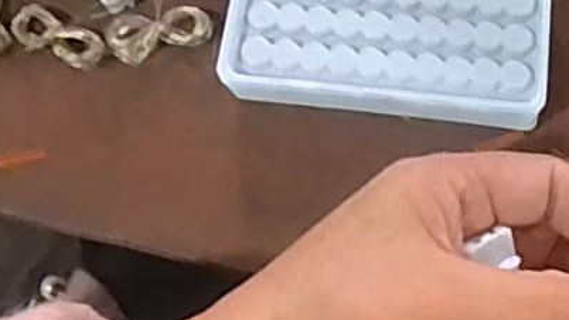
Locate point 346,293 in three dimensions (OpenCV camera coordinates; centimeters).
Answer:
(1.7, 3.5, 22.0)

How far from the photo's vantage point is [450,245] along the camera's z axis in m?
0.235

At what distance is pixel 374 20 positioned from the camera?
33.2cm

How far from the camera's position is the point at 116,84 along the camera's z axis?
37.4cm

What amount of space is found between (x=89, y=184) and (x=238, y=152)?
0.063m

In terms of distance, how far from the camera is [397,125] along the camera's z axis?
1.169ft

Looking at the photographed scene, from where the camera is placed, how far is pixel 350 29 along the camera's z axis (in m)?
0.332

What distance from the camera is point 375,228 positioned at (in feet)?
0.771

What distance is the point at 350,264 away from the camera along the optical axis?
0.743ft

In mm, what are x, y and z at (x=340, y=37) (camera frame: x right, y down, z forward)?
(23, -50, 332)

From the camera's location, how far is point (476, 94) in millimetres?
320

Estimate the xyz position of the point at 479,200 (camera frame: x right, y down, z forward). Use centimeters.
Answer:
(5.9, 1.2, 24.5)

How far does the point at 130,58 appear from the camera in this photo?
0.373m

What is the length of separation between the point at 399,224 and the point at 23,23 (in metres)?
0.225

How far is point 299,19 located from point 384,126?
0.201 ft

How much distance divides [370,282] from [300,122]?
145 mm
